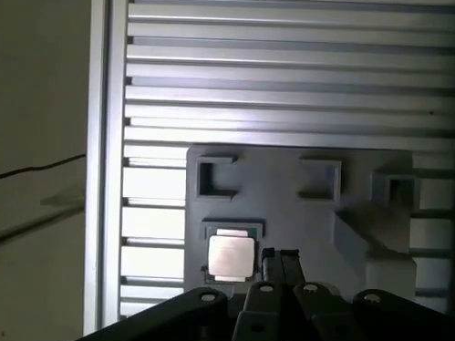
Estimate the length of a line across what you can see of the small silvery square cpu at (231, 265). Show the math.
Actual size ~ 4.5 cm
Opposite edges: (230, 282), (233, 236)
Apparent size = sqrt((233 - 230)**2 + (282 - 236)**2) = 46 px
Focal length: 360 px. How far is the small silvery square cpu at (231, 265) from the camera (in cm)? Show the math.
Distance = focal length * actual size / apparent size = 360 * 4.5 / 46 = 35.2 cm
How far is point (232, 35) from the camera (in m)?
0.348
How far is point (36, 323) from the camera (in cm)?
121.6
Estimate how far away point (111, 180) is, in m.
0.355
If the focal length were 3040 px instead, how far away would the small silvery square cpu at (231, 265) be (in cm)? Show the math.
Distance = focal length * actual size / apparent size = 3040 * 4.5 / 46 = 297.4 cm
